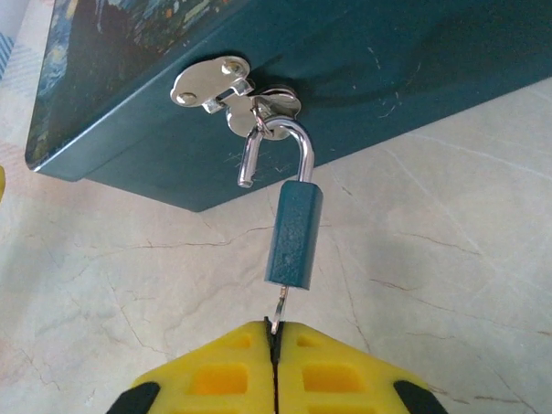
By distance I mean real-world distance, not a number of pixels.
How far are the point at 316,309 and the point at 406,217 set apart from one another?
44 mm

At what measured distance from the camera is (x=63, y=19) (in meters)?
0.142

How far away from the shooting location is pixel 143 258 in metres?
0.198

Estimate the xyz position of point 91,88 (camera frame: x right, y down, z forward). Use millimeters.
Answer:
(-54, -35, 104)

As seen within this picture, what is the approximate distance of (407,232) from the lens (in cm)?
11.4

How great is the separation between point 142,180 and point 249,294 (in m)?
0.062

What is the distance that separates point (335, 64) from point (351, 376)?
72mm

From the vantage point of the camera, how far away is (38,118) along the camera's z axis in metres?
0.129

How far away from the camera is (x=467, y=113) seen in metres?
0.112

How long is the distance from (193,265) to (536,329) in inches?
5.22

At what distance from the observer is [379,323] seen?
11.2cm

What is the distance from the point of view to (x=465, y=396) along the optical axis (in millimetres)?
94

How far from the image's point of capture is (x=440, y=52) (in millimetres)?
89

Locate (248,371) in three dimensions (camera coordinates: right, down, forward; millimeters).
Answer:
(-5, 32, 68)

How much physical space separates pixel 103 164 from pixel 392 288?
0.338 ft

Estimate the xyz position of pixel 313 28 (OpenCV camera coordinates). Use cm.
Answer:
(0.8, -3.8, 7.6)

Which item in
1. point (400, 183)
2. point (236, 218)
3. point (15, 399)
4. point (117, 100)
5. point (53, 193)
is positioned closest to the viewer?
point (117, 100)

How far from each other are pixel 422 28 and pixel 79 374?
0.241 m

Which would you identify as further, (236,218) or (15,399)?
(15,399)

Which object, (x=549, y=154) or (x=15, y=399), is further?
(x=15, y=399)

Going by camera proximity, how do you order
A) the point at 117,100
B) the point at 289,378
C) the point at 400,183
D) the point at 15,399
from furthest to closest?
the point at 15,399
the point at 400,183
the point at 117,100
the point at 289,378

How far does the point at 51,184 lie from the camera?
31.2 centimetres

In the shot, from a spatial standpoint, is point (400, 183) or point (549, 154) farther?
point (400, 183)
